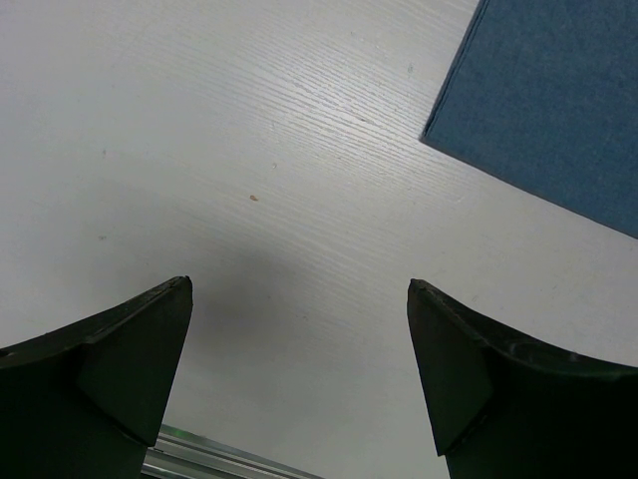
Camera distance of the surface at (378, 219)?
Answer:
30.8 centimetres
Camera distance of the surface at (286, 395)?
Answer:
33.1 centimetres
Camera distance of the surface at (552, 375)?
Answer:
5.9 centimetres
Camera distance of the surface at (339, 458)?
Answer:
34.5 centimetres
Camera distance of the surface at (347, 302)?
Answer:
31.9 centimetres
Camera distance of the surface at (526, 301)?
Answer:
32.8 centimetres
